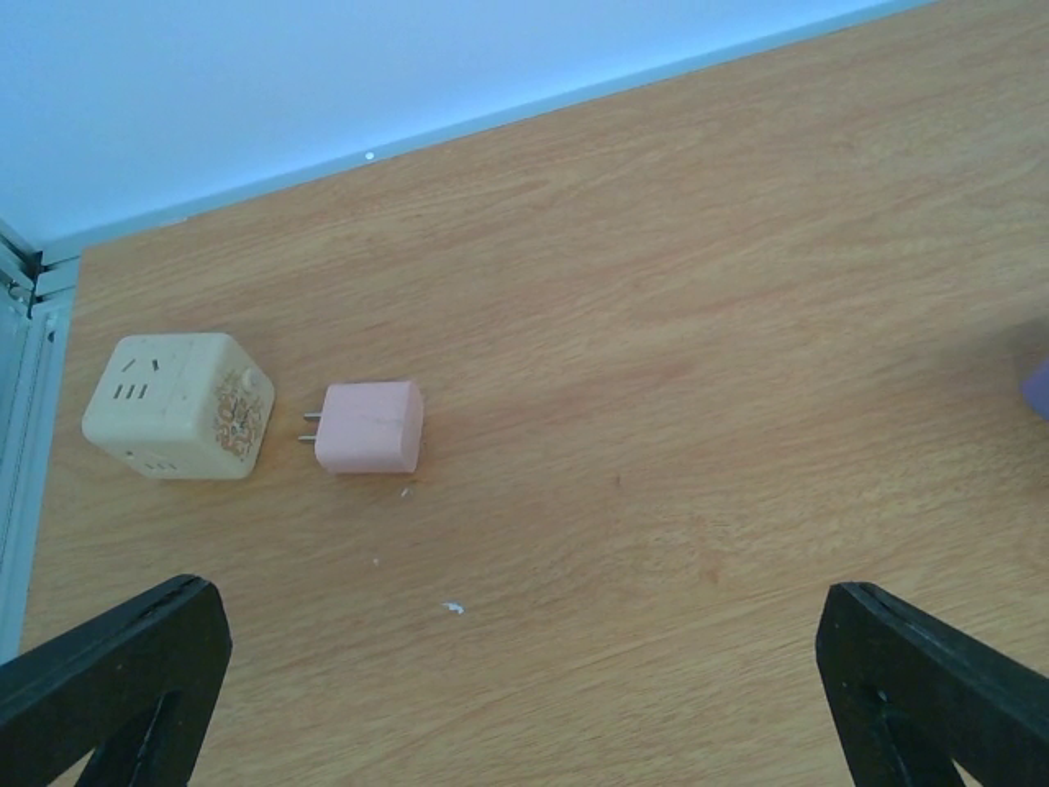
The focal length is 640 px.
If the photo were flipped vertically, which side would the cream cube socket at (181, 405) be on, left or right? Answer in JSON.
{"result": "left"}
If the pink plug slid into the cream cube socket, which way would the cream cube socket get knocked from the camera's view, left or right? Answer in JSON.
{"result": "left"}
